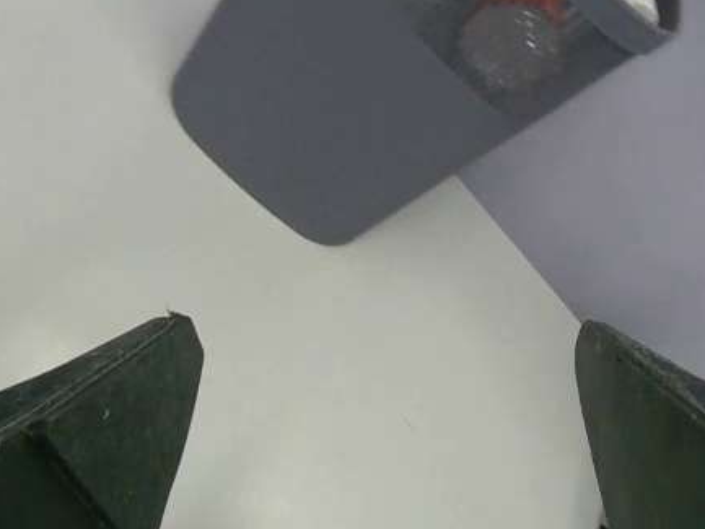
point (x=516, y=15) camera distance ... 40 centimetres
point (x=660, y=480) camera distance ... 10 centimetres
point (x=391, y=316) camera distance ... 59 centimetres
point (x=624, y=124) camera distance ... 70 centimetres
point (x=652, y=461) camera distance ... 10 centimetres
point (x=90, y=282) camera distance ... 44 centimetres
